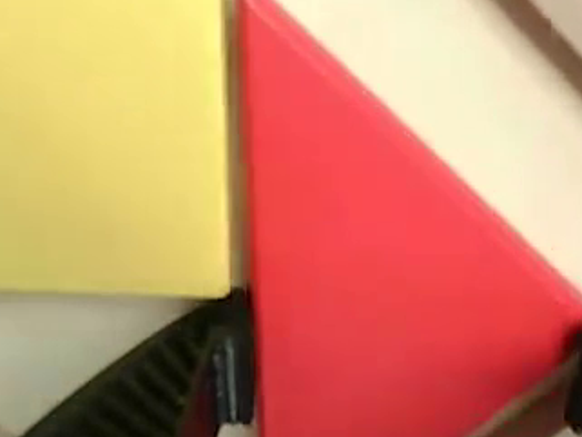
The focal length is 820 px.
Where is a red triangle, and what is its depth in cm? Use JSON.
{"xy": [408, 316], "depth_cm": 11.0}
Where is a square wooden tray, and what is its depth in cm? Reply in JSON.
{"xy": [517, 49], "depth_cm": 10.4}
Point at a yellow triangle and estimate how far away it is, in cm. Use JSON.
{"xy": [42, 149], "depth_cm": 10.0}
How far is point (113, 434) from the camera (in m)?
0.091
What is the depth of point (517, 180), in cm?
11.1
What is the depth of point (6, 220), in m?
0.104
